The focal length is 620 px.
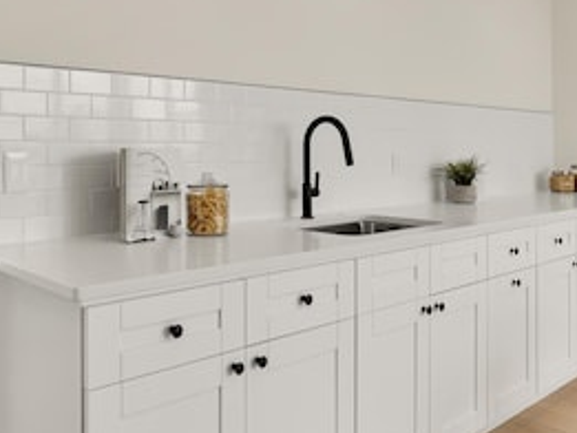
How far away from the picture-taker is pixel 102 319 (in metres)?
1.30

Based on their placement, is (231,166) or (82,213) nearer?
(82,213)

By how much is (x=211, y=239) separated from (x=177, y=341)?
23.1 inches

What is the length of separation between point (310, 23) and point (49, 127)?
133 centimetres

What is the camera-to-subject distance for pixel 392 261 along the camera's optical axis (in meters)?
2.09

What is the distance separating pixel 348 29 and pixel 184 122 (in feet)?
3.54

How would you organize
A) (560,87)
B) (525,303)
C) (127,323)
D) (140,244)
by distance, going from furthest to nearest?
(560,87), (525,303), (140,244), (127,323)

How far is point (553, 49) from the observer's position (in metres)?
4.56

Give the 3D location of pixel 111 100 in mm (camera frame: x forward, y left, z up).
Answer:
(1964, 586, 384)

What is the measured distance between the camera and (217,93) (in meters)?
2.31

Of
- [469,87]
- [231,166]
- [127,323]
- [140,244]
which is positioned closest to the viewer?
[127,323]

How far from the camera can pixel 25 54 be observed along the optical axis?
68.2 inches

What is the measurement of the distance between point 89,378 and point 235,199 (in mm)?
1229

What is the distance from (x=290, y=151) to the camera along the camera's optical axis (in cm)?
264

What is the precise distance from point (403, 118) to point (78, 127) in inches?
73.3

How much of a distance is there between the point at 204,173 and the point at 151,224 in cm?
42

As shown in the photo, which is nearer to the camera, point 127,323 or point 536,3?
point 127,323

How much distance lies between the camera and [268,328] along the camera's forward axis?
1681 millimetres

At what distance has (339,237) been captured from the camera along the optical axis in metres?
2.08

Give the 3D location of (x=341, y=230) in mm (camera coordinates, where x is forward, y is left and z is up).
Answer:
(2668, -201, -49)

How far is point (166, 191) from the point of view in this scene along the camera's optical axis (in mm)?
1956

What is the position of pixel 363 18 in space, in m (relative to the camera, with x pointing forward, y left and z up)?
(2.97, -0.34, 0.95)
